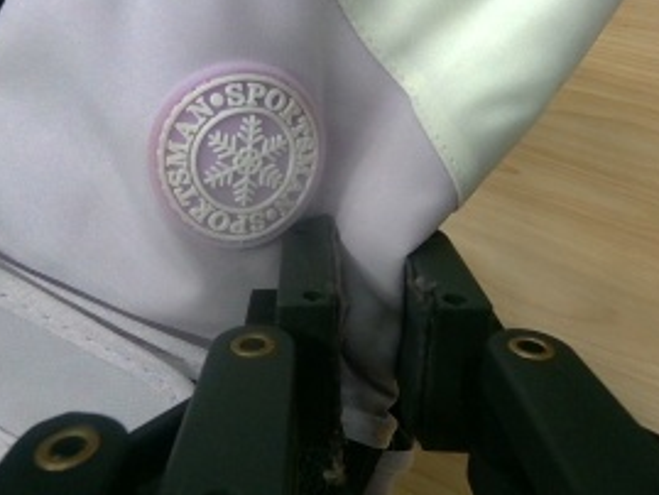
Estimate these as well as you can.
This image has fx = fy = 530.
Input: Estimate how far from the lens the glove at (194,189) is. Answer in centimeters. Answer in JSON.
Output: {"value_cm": 8.9}
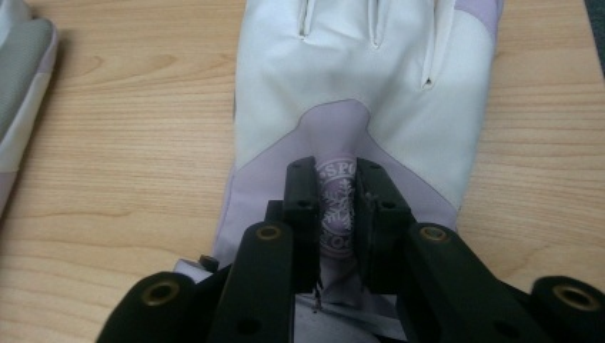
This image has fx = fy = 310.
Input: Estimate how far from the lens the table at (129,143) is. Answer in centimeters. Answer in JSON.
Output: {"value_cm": 17.2}
